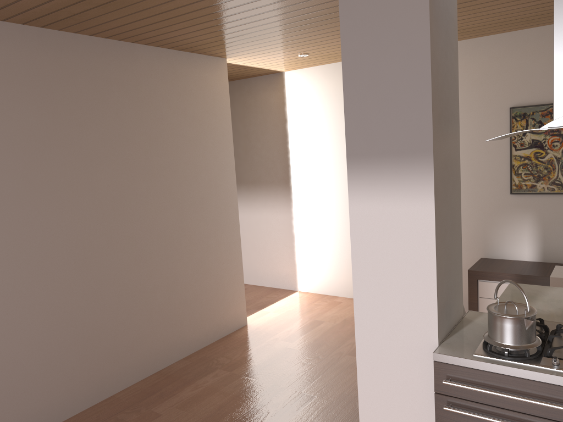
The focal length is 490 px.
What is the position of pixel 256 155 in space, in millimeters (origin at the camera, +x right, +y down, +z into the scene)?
(-320, -706, 6233)

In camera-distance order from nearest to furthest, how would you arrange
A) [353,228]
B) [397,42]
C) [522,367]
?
[522,367], [397,42], [353,228]

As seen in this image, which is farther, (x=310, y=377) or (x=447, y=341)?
(x=310, y=377)

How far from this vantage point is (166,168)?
4.16 m

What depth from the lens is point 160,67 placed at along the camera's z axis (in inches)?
161

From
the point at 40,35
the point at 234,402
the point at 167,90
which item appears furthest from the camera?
the point at 167,90

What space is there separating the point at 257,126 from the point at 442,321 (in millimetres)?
4409

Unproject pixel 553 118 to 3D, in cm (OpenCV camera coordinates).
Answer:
(101, -34, 181)

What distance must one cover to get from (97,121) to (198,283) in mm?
1711

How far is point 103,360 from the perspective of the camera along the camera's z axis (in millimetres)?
3685

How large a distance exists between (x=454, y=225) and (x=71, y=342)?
2733 mm

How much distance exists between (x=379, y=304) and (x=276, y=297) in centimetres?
379

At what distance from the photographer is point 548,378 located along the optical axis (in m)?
1.81

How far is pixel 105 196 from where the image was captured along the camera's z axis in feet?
12.1

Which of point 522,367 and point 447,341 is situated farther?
point 447,341

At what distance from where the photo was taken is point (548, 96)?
14.1 feet

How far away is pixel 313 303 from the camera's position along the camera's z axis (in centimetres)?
563

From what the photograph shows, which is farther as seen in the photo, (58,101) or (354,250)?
(58,101)

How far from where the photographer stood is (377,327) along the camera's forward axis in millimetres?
2269

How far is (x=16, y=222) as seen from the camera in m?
3.14

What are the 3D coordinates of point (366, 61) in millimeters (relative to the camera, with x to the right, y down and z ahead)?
(369, -648, 2117)

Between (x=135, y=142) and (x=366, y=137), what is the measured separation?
2319mm

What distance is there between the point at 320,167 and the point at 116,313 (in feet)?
9.56
